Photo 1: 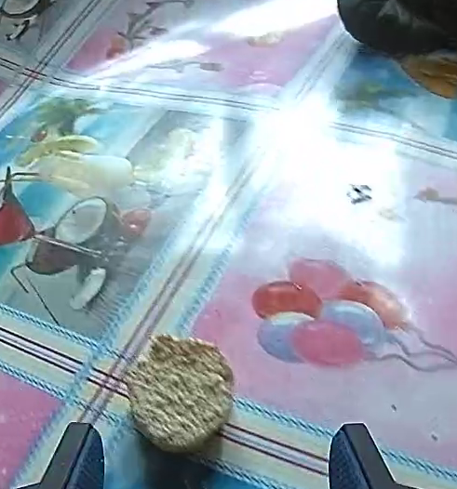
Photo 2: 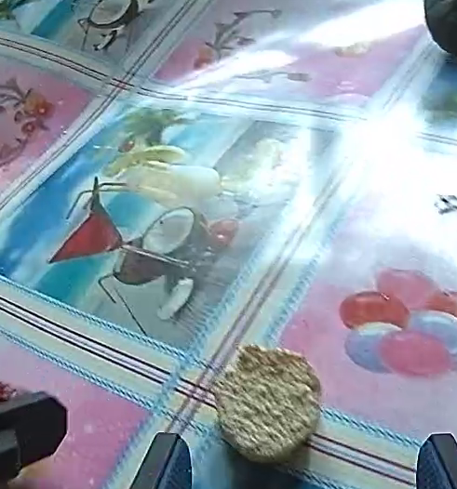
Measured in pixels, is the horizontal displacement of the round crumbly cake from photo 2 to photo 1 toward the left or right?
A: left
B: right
A
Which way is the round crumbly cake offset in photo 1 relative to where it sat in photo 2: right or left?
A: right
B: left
B
